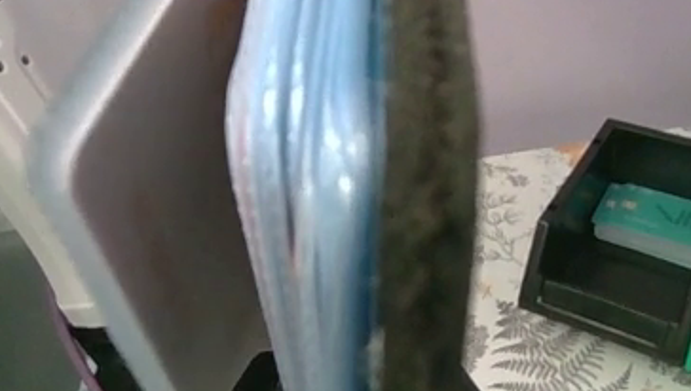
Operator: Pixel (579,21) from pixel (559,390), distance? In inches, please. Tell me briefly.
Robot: roughly 13.9 inches
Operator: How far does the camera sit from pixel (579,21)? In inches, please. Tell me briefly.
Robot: That's 29.8 inches.
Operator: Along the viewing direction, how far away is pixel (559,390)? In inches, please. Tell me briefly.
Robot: Looks like 23.1 inches.
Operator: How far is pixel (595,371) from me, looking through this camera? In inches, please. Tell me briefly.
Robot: I'd say 23.4 inches.
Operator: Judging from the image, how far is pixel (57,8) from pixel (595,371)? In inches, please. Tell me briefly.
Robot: They're about 21.2 inches apart.
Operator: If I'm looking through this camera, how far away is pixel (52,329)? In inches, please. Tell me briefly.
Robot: I'd estimate 27.3 inches.
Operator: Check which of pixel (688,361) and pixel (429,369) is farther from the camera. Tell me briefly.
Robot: That would be pixel (688,361).
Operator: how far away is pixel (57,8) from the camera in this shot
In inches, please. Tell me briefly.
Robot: It's 28.3 inches away.
